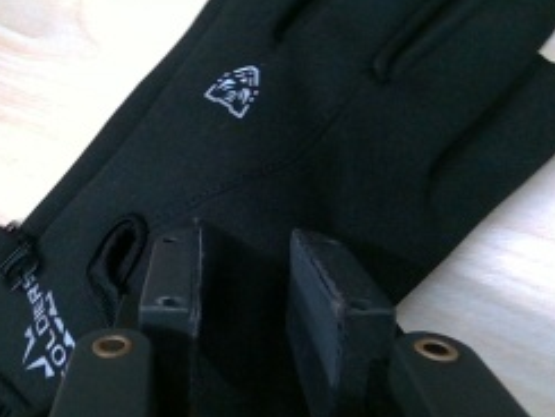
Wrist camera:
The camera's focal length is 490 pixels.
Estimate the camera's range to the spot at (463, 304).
127 mm

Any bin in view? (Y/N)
N

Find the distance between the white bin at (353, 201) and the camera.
not in frame

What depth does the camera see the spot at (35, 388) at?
106 mm

